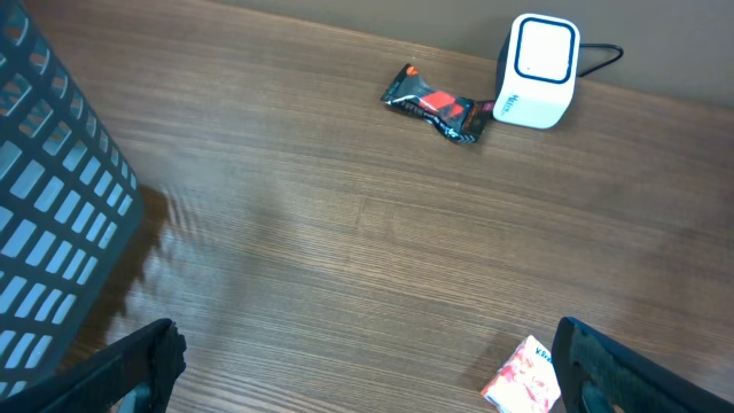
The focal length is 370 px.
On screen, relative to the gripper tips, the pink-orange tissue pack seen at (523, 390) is lower.
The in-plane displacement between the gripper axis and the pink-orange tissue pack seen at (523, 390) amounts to 0.143 meters to the right and 0.227 meters down.
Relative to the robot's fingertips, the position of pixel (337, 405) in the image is lower.
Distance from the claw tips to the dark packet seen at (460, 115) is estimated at 0.450 meters.
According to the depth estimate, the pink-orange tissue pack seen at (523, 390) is 0.337 meters from the camera.
